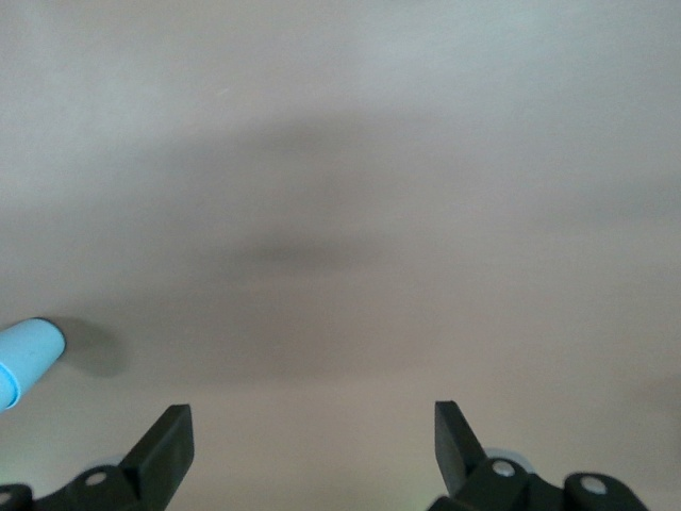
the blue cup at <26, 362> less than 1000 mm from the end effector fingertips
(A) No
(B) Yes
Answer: (B) Yes
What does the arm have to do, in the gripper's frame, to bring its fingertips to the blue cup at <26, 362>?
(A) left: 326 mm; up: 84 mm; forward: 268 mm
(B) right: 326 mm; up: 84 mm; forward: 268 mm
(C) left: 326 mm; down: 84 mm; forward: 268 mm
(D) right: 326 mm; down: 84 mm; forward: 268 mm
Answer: (C) left: 326 mm; down: 84 mm; forward: 268 mm
